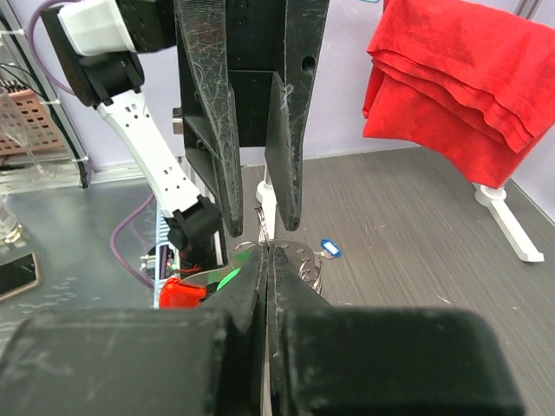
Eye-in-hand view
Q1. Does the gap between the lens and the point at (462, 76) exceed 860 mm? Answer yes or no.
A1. no

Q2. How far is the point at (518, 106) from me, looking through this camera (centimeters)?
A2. 50.4 cm

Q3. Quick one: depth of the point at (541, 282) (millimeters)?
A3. 635 mm

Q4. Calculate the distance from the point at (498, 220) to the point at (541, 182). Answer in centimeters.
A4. 15.8 cm

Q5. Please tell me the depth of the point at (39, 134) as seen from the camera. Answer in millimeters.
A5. 805 mm

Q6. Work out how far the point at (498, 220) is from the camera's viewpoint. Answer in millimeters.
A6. 728 mm

